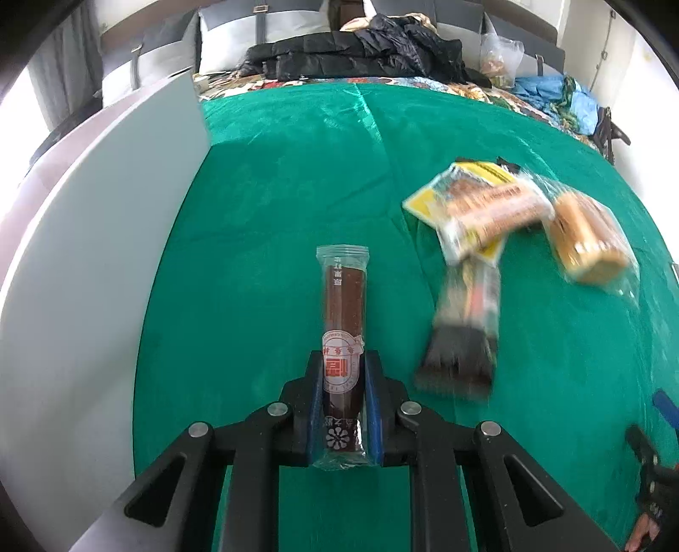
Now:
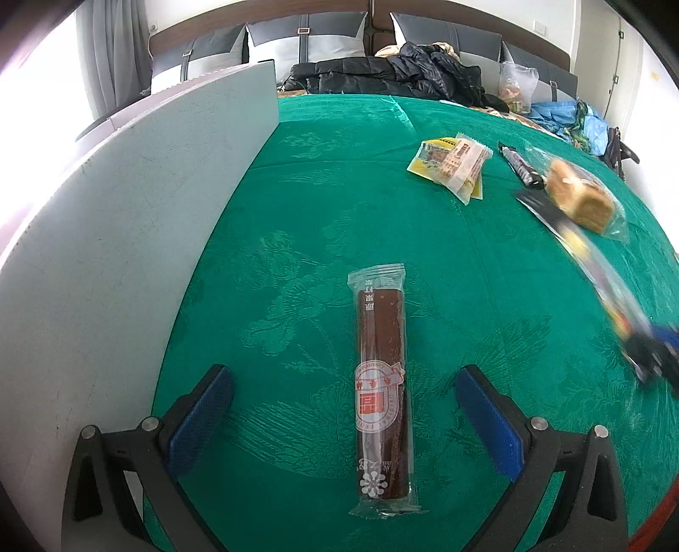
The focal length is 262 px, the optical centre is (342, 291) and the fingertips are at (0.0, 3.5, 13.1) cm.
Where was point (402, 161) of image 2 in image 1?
[366, 218]
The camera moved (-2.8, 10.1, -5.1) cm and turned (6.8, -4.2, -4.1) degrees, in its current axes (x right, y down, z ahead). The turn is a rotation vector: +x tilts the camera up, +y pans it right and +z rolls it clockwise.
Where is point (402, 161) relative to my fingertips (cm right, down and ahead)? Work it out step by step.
Match in image 1: (366, 218)
Lens distortion: too large to triangulate
Depth by eye ≈ 22.8 cm
Right of the camera ≈ 5.8 cm
Down from the camera ≈ -12.7 cm
Offset = (right, down, depth) - fingertips = (5.8, -12.7, 22.8) - (0.0, 3.5, 13.1) = (5.8, -16.2, 9.7) cm
Between the fingers? no
